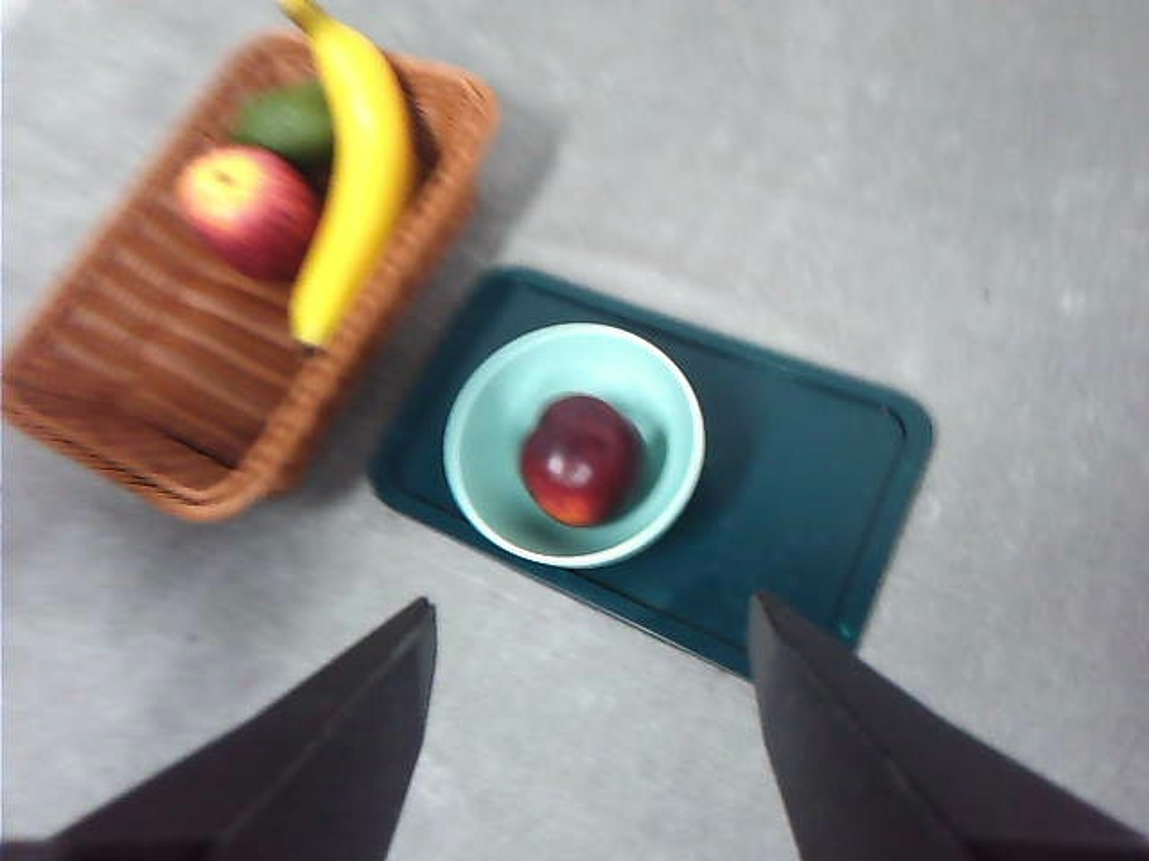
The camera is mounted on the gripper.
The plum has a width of 53 millimetres.
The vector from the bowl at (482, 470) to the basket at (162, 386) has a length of 229 millimetres.
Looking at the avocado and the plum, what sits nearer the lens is the plum.
